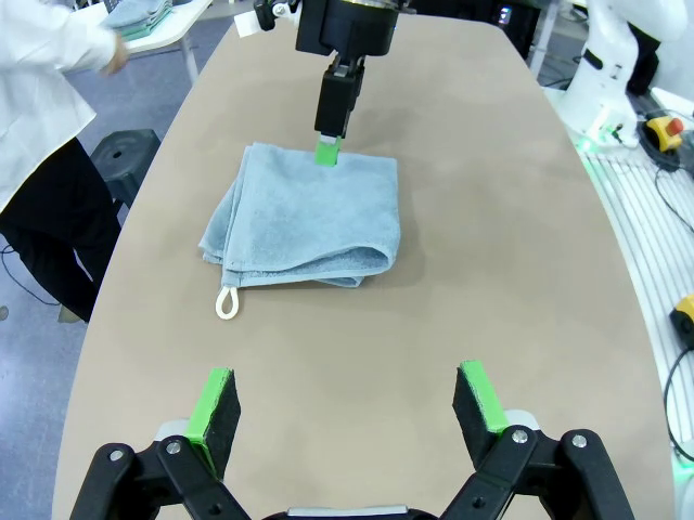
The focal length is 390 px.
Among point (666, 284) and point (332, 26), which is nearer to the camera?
point (332, 26)

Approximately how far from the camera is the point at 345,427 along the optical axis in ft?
0.987

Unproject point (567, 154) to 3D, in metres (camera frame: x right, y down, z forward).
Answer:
(0.318, -0.162, 0.489)

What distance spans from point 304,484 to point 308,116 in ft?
1.476

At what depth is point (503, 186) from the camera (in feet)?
1.466

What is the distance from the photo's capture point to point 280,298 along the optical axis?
1.199 ft

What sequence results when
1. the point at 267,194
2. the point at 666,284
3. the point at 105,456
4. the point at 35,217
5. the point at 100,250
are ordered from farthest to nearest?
the point at 100,250
the point at 35,217
the point at 666,284
the point at 267,194
the point at 105,456

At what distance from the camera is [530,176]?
459 mm

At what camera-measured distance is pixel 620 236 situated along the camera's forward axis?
585 millimetres

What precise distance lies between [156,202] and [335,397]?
31.3 cm

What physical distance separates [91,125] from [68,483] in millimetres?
2463

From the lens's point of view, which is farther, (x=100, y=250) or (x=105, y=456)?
(x=100, y=250)

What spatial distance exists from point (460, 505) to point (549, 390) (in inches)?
11.75

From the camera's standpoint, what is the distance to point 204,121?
520 mm

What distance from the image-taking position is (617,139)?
67.0 centimetres

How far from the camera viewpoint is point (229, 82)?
57.7 centimetres

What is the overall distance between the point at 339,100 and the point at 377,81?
28.7cm

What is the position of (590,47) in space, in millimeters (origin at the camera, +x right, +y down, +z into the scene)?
(488, -440, 589)

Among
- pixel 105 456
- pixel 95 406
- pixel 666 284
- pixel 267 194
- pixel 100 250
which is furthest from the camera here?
pixel 100 250

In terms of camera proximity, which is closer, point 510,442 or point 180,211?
point 510,442

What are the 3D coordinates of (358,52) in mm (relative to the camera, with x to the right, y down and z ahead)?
(11, -198, 326)

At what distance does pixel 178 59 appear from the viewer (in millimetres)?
2389

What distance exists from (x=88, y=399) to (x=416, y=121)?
0.516 metres
